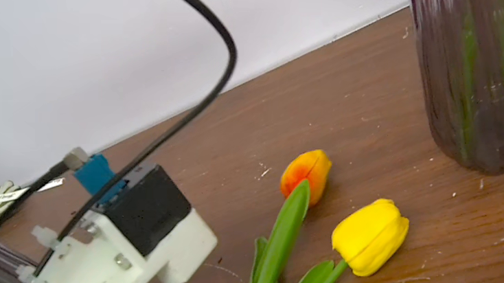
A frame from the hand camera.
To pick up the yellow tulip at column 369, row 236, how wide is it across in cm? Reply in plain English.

roughly 4.4 centimetres

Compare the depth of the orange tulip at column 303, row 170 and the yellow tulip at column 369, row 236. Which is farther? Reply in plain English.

The orange tulip is the more distant one.

